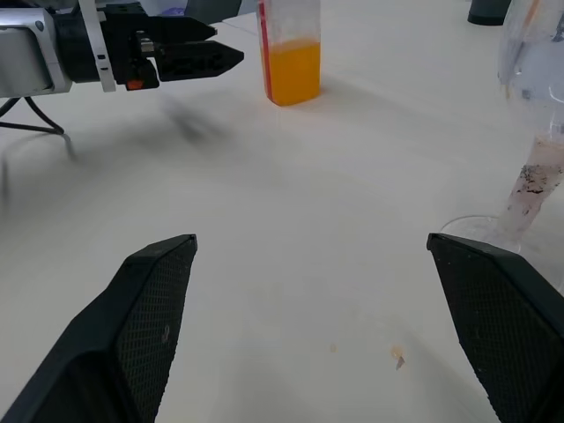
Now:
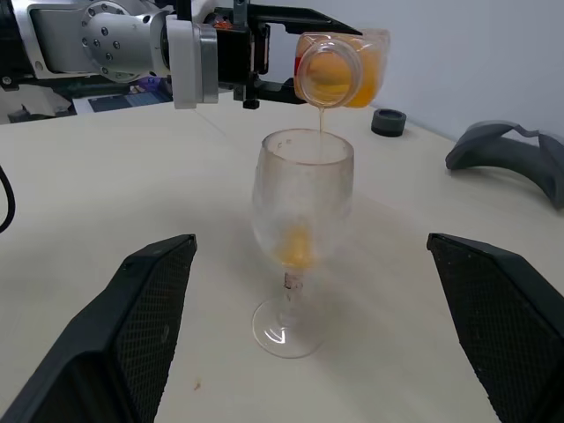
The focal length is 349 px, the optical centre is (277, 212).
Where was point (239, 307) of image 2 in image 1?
[396, 242]
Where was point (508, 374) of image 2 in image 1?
on the gripper
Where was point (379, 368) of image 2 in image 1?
out of view
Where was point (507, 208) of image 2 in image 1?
out of view
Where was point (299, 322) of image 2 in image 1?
hidden
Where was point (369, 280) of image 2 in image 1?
out of view
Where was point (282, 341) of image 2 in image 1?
hidden
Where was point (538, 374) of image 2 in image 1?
on the gripper
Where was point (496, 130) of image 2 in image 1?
out of view
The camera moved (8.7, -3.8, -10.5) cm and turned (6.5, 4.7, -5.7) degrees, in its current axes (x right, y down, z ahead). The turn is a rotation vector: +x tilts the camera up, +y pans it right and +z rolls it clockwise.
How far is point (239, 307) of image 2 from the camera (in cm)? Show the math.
In image 1: (396, 242)
Lens distortion: small
Without the rotation = (396, 242) rotated by (-6.5, -4.7, 5.7) degrees = (361, 291)
Parallax in x = 361 - 239 = 122 px
Pixels from centre = 361 - 277 = 84 px
Depth = (focal length * move right - pixels from centre * move ahead) / parallax = (349 * 8.7 - 84 * (-10.5)) / 122 = (3036.3 - (-882)) / 122 = 3918.3 / 122 = 32.1 cm
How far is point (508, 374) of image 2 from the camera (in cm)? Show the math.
In image 1: it moves with the camera, so can't triangulate
Depth by eye ≈ 6.8 cm
